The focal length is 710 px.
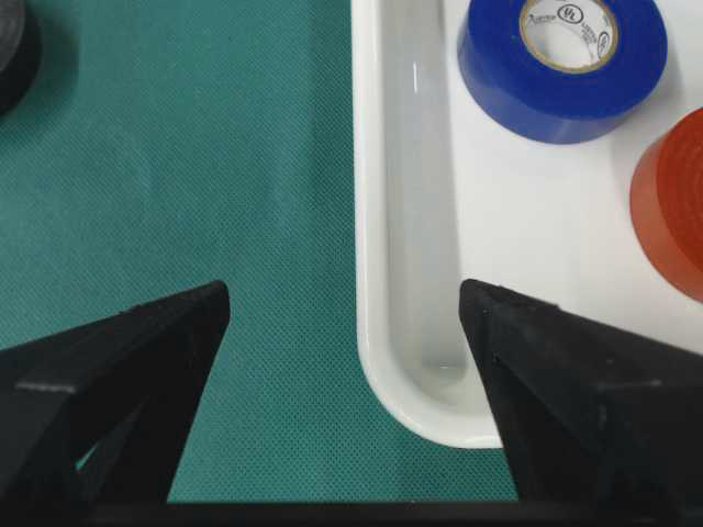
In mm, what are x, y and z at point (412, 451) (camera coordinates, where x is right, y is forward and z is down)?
(21, 233, 58)

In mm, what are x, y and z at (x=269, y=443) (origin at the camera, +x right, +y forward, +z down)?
(-25, 230, 54)

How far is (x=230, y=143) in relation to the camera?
0.258 m

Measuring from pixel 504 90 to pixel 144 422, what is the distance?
17.8cm

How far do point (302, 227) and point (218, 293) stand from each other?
0.106 m

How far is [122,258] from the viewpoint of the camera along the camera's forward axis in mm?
243

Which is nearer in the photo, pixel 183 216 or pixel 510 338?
pixel 510 338

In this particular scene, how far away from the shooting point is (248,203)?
252mm

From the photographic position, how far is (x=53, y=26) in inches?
10.44

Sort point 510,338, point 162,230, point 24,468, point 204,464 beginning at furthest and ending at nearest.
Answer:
1. point 162,230
2. point 204,464
3. point 510,338
4. point 24,468

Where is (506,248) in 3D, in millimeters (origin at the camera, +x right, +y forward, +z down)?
(57, 254, -9)

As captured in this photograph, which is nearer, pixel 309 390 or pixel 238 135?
pixel 309 390

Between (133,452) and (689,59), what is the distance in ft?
0.860

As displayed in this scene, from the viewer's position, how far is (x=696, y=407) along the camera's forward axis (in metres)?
0.081

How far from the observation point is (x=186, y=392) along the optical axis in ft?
0.436

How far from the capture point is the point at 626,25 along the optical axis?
0.261 meters

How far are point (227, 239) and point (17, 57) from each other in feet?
0.308

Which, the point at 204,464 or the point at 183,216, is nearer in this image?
the point at 204,464

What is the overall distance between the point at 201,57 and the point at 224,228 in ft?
0.224

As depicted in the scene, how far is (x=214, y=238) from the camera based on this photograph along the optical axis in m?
0.248

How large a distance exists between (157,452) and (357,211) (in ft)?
0.353

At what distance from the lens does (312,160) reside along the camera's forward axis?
0.258m

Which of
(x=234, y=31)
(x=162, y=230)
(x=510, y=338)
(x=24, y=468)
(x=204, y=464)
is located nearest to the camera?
(x=24, y=468)
